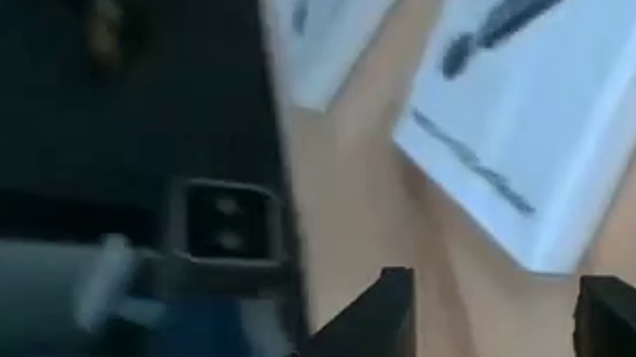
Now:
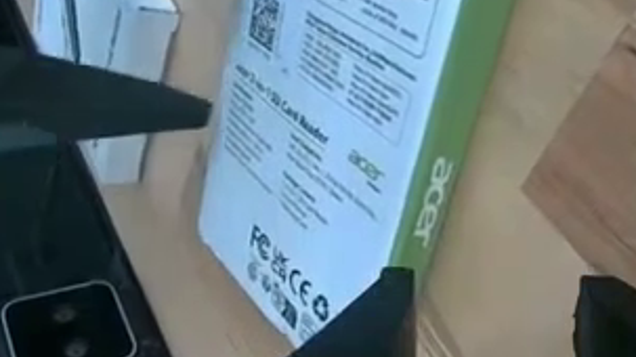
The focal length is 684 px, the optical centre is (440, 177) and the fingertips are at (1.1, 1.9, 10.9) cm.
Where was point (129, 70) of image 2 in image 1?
[343, 29]
